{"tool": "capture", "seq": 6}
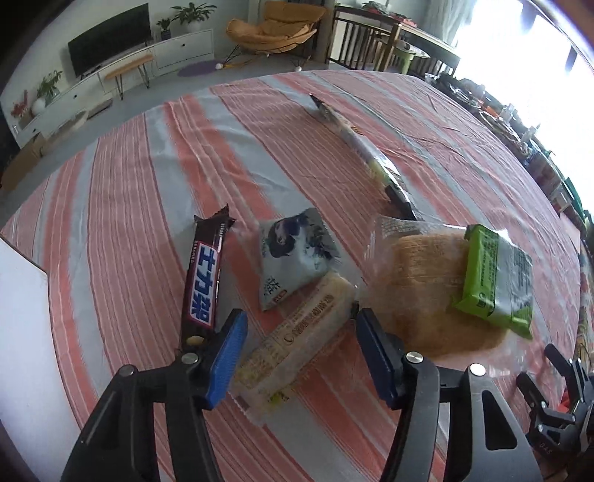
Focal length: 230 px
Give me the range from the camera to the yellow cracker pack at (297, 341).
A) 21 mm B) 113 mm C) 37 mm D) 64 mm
B)
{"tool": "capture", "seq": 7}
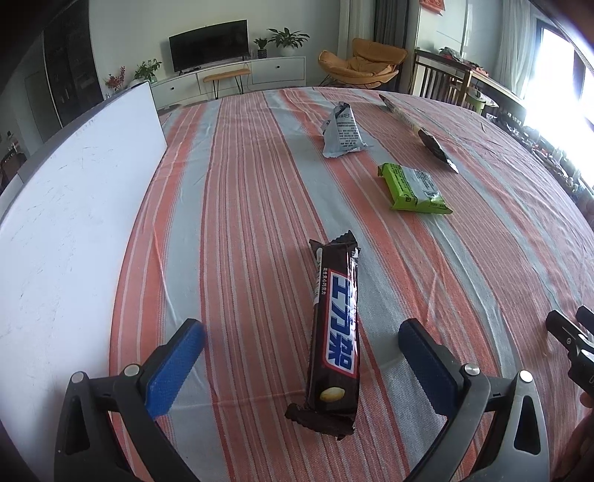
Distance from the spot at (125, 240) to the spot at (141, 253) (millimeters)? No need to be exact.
24 mm
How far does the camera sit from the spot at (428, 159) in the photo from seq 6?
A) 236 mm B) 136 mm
A)
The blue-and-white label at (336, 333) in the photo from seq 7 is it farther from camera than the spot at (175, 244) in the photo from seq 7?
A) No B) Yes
A)
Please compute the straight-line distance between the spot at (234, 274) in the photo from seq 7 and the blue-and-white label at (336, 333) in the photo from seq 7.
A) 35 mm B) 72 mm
B)
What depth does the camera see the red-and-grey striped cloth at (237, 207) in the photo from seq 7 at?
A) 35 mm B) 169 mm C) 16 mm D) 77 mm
B)
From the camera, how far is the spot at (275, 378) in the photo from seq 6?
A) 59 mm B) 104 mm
B)
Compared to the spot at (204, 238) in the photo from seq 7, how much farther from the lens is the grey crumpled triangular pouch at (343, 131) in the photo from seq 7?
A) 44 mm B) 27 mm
A)
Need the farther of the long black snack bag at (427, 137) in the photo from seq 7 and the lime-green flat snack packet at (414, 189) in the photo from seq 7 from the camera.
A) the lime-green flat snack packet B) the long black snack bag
B)
